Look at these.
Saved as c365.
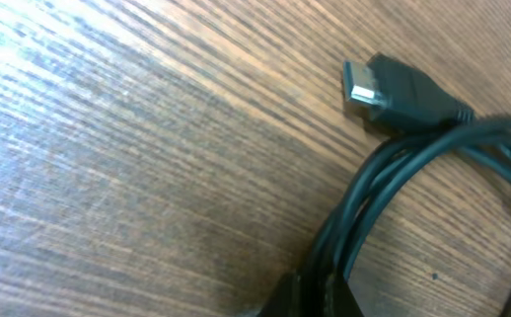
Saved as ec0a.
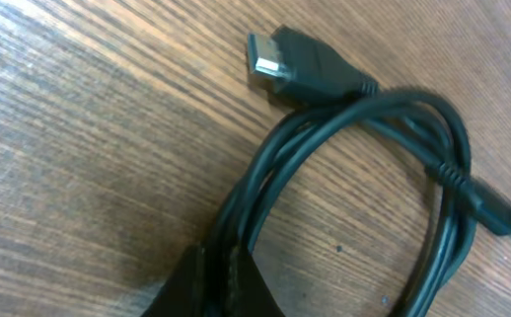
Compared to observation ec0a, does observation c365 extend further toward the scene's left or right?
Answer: left
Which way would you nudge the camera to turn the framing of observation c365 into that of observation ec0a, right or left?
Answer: right
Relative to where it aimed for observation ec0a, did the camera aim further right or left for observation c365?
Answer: left
